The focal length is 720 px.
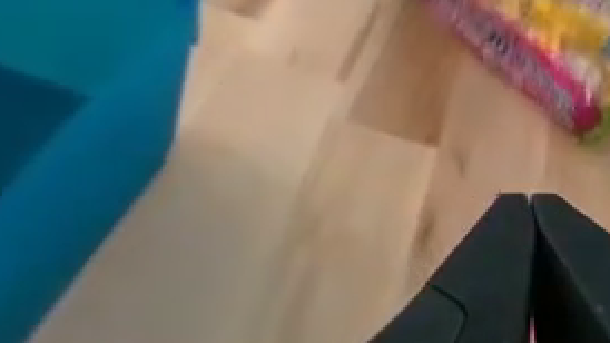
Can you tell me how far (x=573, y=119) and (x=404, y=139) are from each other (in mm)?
75

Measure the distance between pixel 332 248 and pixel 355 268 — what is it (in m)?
0.011

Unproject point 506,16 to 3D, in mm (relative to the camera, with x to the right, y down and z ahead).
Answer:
(89, -69, 309)

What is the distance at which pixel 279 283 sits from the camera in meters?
0.237

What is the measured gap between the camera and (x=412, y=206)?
0.859ft

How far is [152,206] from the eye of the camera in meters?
0.253

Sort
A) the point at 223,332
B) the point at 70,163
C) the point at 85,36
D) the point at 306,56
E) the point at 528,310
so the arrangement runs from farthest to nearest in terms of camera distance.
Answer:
the point at 306,56, the point at 85,36, the point at 223,332, the point at 70,163, the point at 528,310

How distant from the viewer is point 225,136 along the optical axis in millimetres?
277

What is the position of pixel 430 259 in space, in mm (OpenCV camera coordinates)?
(43, 30, 248)

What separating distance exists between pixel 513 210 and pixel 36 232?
13.7 cm

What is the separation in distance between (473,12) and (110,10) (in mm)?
157

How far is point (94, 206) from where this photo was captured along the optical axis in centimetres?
22.5

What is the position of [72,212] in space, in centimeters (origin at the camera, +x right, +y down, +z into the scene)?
(-6.0, 1.0, 21.2)

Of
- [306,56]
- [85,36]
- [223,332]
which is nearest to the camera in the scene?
[223,332]

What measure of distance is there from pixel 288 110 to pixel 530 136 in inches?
3.95

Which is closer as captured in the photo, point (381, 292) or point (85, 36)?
point (381, 292)

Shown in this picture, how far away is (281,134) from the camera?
280 millimetres

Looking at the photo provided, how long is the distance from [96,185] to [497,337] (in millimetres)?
172

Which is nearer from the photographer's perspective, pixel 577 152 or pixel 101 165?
pixel 101 165

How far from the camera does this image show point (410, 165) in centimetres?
27.6

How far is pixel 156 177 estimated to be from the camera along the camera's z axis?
261 millimetres

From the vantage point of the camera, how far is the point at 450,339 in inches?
2.50
